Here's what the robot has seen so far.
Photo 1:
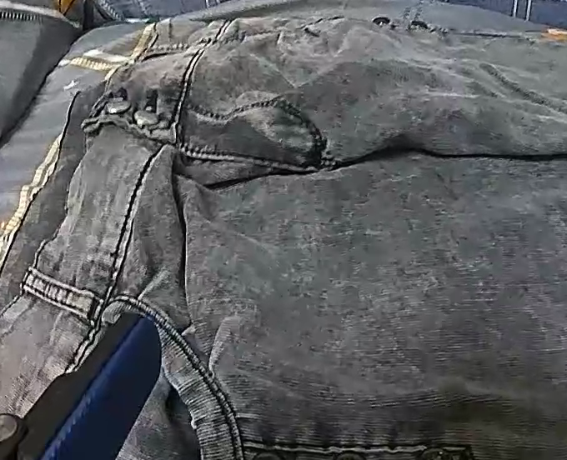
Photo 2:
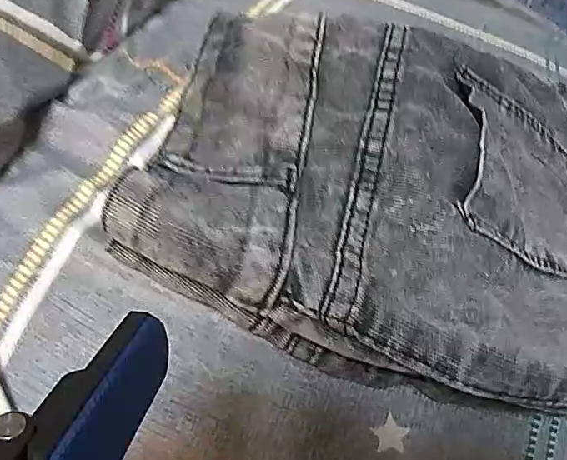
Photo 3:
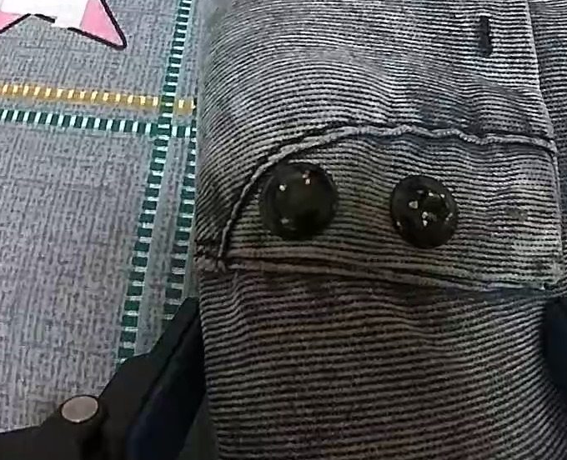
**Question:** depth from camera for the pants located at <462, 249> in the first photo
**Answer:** It's 221 mm away.

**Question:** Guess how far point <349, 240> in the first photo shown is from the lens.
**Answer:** 240 mm or so.

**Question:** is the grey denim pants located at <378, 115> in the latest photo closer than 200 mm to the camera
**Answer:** Yes

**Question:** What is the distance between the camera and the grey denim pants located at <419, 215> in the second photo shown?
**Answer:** The depth is 195 mm.

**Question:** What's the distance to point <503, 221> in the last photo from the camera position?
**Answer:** Depth: 91 mm.

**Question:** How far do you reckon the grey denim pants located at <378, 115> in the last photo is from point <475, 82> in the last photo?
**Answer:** Looks like 25 mm.

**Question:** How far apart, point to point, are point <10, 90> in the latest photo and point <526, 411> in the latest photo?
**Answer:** Around 160 mm.

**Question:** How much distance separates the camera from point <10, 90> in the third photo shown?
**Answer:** Estimated at 140 mm.

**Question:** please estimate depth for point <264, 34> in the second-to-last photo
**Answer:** About 248 mm.

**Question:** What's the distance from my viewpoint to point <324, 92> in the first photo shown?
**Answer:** Its depth is about 282 mm.

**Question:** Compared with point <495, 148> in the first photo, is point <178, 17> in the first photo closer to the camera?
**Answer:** No

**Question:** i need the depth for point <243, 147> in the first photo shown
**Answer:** Roughly 274 mm.

